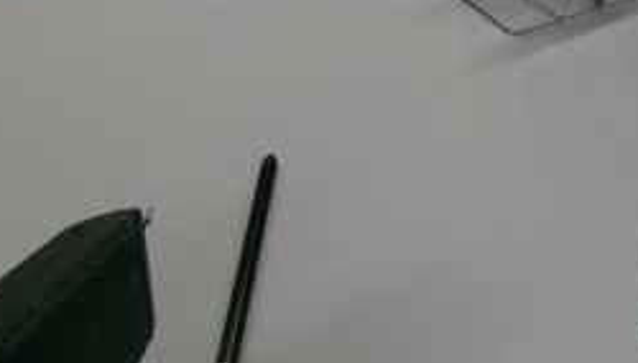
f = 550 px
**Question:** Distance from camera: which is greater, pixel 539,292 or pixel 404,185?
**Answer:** pixel 404,185

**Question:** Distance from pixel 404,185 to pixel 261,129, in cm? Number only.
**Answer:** 7.4

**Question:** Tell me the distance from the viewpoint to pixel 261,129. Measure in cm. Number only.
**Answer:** 26.9

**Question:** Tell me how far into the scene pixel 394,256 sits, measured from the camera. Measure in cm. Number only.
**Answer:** 22.0

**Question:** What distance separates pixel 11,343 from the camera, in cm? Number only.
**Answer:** 6.1

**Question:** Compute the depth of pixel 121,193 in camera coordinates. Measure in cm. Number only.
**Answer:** 23.6

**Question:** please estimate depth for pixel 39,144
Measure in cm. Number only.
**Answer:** 25.4

